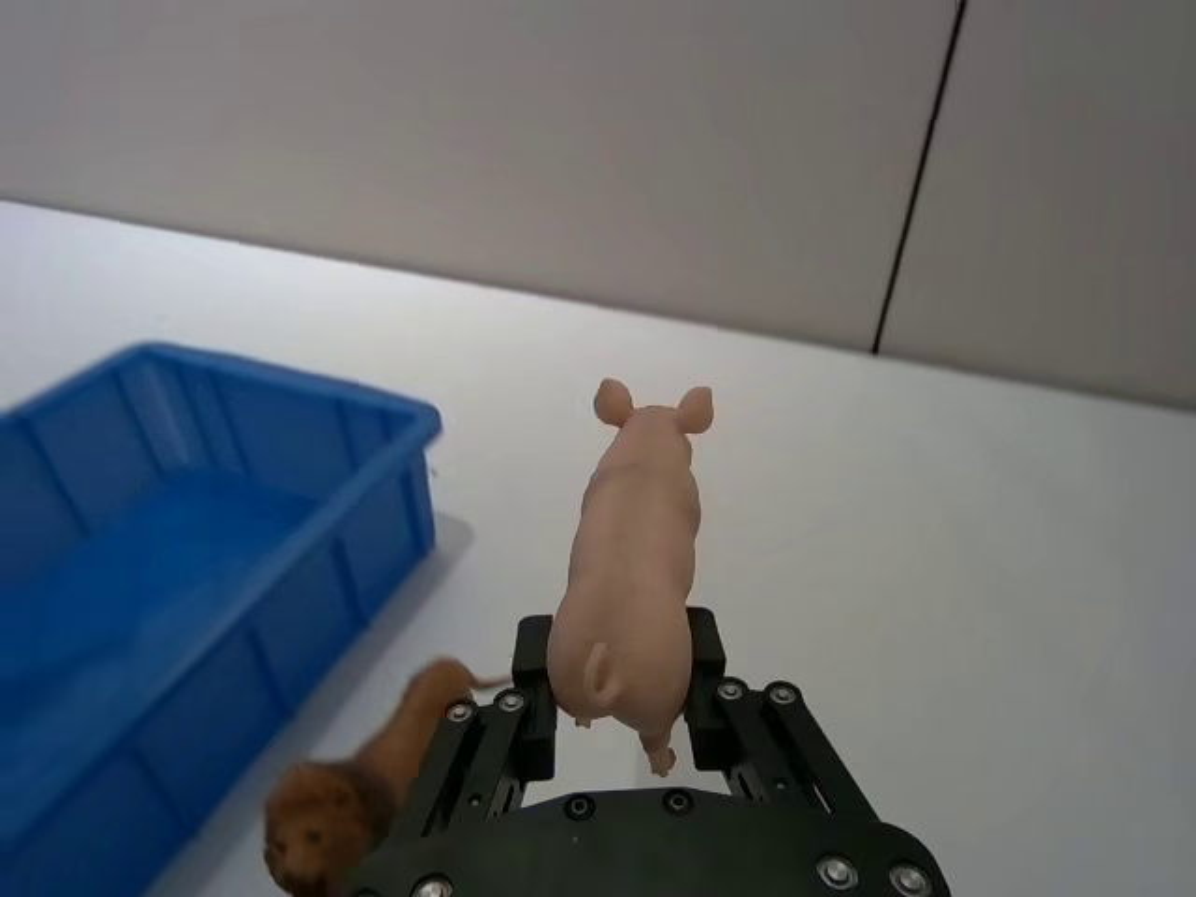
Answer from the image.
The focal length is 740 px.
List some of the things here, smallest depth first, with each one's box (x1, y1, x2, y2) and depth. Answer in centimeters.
1. brown toy lion: [263, 658, 510, 897]; 17.9 cm
2. blue plastic bin: [0, 346, 441, 897]; 35.1 cm

